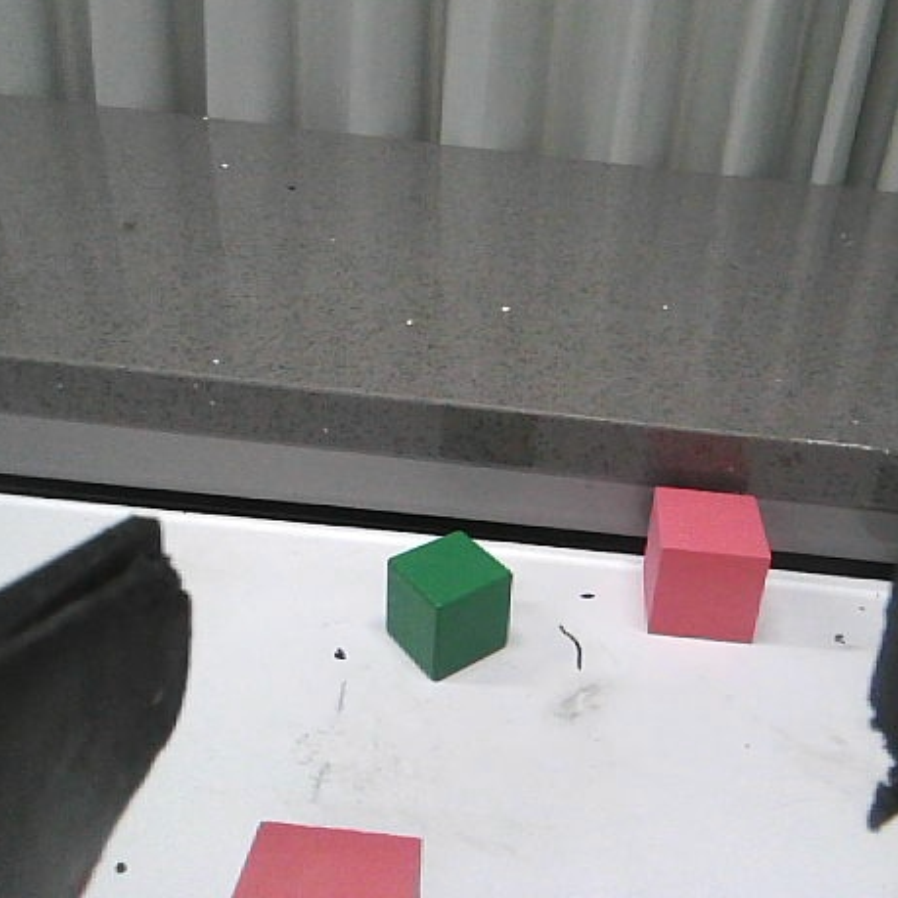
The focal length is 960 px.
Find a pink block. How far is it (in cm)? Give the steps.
Position in the image: (707, 550)
Edges: (699, 635), (714, 493)
Size in pixels = √((714 − 699)² + (635 − 493)²) = 143 px
True size ≈ 8.0 cm
Depth = focal length × true size / size in pixels = 960 × 8.0 / 143 = 53.7 cm
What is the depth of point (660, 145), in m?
1.144
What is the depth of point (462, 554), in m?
0.509
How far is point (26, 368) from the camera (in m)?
0.571
